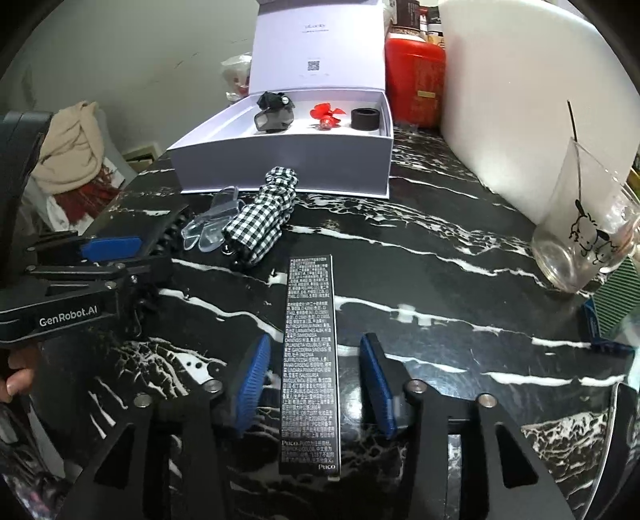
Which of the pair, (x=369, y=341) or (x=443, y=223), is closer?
(x=369, y=341)

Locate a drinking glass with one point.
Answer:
(584,240)

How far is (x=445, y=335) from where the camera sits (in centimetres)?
12.7

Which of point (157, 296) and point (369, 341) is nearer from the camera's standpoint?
point (369, 341)

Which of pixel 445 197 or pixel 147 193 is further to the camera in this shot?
pixel 147 193

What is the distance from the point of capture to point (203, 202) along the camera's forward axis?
228mm

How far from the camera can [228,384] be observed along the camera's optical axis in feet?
0.255

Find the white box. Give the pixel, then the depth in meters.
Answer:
(288, 160), 0.195 meters

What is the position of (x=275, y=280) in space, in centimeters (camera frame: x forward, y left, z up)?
(16.0, 2.6, -0.5)

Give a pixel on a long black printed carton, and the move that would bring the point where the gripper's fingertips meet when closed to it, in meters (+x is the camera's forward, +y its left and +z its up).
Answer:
(310,360), offset (-0.023, 0.003, -0.003)

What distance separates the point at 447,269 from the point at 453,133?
237mm

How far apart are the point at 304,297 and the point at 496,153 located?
0.256 m

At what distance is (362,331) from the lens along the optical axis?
5.26 inches

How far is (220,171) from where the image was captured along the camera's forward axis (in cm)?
21.5

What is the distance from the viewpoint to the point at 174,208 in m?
0.228

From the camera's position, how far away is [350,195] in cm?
21.1

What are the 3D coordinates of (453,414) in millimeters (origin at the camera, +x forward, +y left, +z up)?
(63, -46, -47)

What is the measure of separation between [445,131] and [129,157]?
1.185 metres

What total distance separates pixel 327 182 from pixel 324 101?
0.223 meters

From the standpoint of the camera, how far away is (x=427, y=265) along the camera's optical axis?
15.8 cm
